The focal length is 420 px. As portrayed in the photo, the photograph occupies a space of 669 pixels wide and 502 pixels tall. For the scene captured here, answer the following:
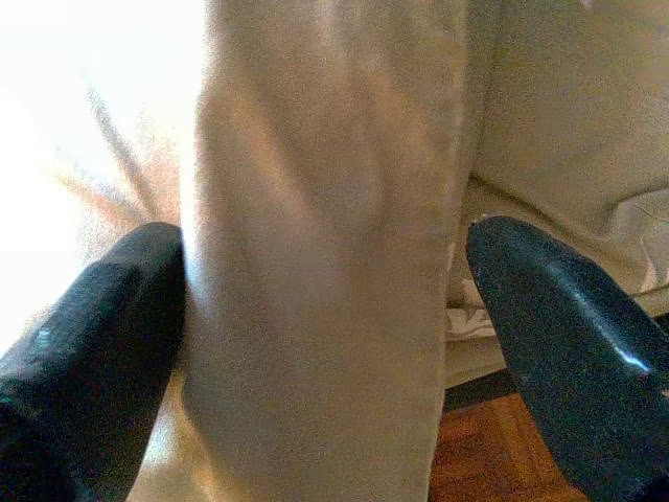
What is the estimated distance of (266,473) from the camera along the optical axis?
0.09 metres

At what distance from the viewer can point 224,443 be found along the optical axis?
0.09 meters

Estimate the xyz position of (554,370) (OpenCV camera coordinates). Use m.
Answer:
(0.037, 0.021, 0.069)

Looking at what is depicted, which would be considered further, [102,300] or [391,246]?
[391,246]

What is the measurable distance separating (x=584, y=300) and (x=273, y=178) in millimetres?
59

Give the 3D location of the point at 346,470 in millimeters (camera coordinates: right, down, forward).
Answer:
(3, 52, 96)

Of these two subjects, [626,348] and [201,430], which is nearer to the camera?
[626,348]

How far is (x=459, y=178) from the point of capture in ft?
0.37

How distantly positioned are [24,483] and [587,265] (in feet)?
0.29

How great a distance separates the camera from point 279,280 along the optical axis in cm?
8.6

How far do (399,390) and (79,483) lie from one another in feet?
0.23

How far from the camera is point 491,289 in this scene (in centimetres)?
9.0

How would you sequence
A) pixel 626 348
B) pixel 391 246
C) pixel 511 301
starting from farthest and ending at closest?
1. pixel 391 246
2. pixel 511 301
3. pixel 626 348

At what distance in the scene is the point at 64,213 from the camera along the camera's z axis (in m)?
0.10

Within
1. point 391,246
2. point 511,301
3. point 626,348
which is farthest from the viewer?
point 391,246

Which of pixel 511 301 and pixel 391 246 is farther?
pixel 391 246

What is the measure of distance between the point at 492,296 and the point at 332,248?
3.6 cm

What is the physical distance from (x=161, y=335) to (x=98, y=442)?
0.02m

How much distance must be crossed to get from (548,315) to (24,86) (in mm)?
123

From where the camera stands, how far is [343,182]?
0.307 feet

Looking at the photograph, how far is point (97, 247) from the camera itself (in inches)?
3.87

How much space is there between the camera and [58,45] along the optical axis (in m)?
0.10

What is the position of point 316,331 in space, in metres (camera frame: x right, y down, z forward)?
(-0.004, 0.018, 0.091)
